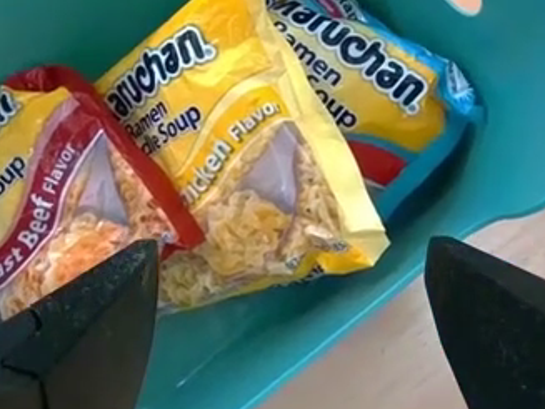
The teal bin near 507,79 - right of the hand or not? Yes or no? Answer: yes
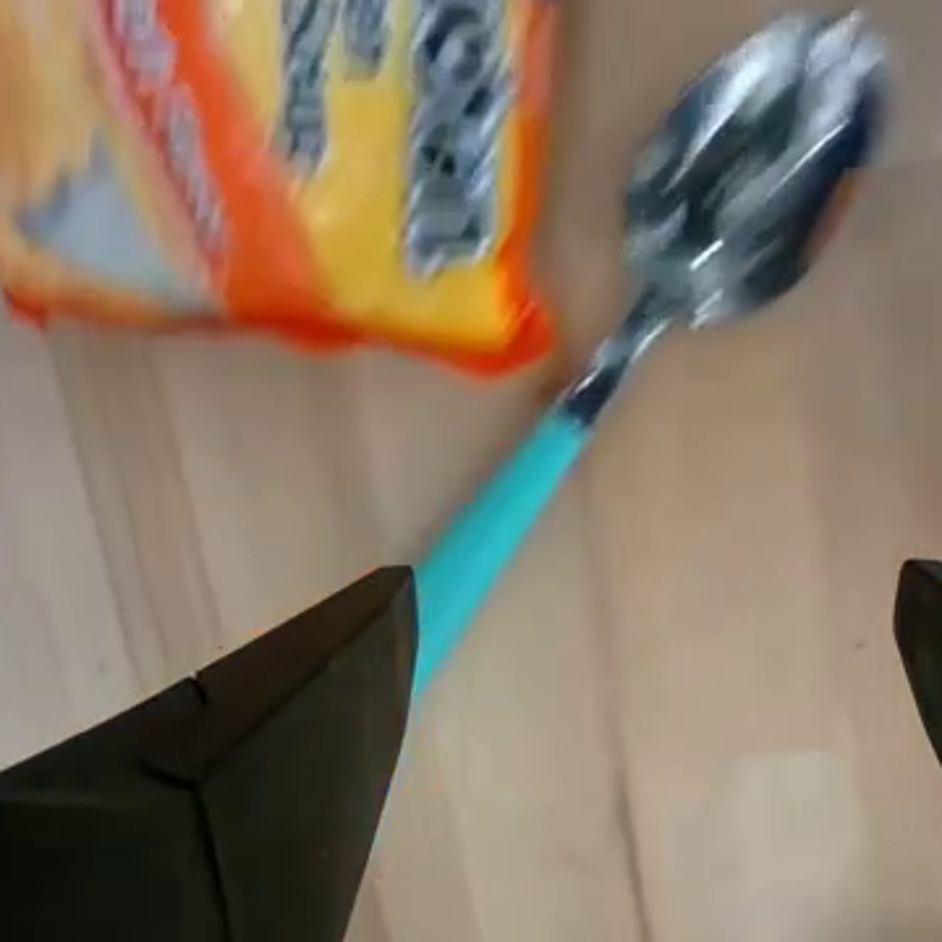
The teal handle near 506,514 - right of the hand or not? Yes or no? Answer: no
